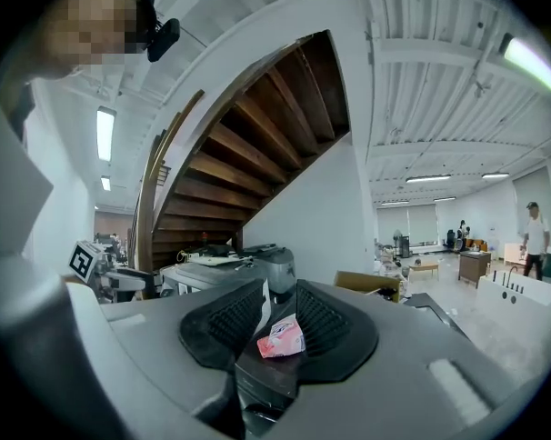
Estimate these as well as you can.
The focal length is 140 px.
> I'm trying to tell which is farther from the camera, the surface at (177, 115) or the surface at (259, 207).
The surface at (259, 207).
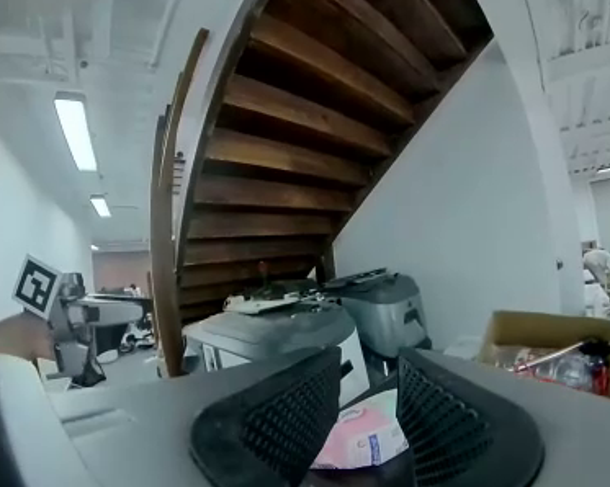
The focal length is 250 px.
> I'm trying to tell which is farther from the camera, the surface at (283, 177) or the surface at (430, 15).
The surface at (283, 177).
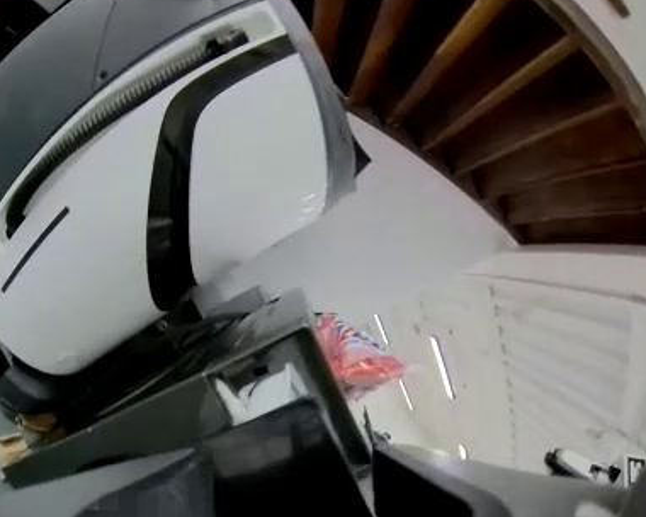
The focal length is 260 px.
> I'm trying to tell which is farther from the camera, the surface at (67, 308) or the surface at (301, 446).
The surface at (67, 308).
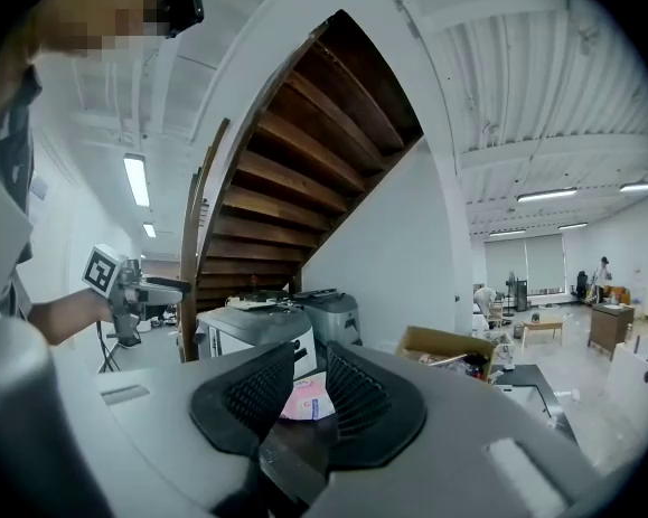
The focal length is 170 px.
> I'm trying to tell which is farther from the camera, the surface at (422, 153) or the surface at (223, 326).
The surface at (422, 153).
